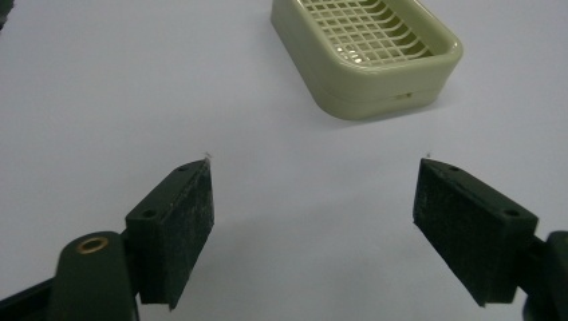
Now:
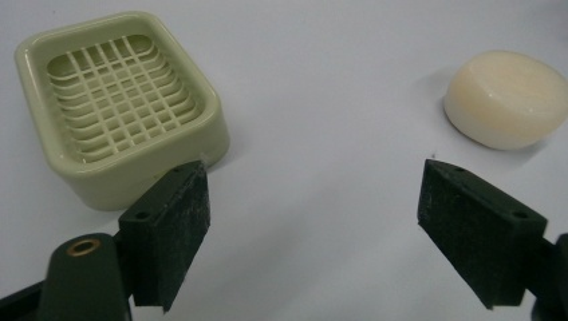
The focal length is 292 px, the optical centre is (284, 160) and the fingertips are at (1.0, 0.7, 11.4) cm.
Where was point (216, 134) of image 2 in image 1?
[442, 77]
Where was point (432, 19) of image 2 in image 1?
out of view
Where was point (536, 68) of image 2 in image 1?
out of view
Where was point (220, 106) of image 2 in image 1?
[459, 51]
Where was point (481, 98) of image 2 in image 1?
out of view
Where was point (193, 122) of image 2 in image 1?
[430, 58]
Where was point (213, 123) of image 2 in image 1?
[449, 65]
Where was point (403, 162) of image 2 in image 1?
out of view
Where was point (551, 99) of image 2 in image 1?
out of view
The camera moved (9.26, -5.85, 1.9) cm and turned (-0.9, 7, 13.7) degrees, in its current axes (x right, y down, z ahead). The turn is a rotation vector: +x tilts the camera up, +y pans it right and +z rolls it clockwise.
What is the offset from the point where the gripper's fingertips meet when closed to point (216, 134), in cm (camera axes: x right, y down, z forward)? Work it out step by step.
Same point in image 1: (442, 77)
Lens distortion: small
Corrected for the turn = (442, 77) rotated by (0.9, -7, -13.7) degrees = (377, 47)
Parallax in x = 377 − 216 = 161 px
Pixels from centre = 377 − 284 = 93 px
Depth = (focal length × move right − pixels from centre × move ahead) / parallax = (292 × 9.26 − 93 × 1.9) / 161 = (2703.92 − 176.7) / 161 = 2527.22 / 161 = 15.7 cm
Right of the camera = (x − centre x) × depth / focal length = (216 − 284) × 15.7 / 292 = -3.7 cm
Down from the camera = (y − centre y) × depth / focal length = (134 − 160) × 15.7 / 292 = -1.4 cm
From the fingertips = (right, down, depth) − fingertips = (-3.7, -1.4, 15.7) − (1.0, 0.7, 11.4) = (-4.7, -2.1, 4.3) cm
Would the fingertips close on that exact spot? no
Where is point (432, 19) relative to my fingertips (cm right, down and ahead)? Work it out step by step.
Same point in image 1: out of view, so can't triangulate
Depth by eye ≈ 27.6 cm
Right of the camera ≈ 14.1 cm
Down from the camera ≈ -13.6 cm
From the fingertips = (right, down, depth) − fingertips = (14.1, -13.6, 27.6) − (1.0, 0.7, 11.4) = (13.1, -14.3, 16.2) cm
Would the fingertips close on that exact spot? no
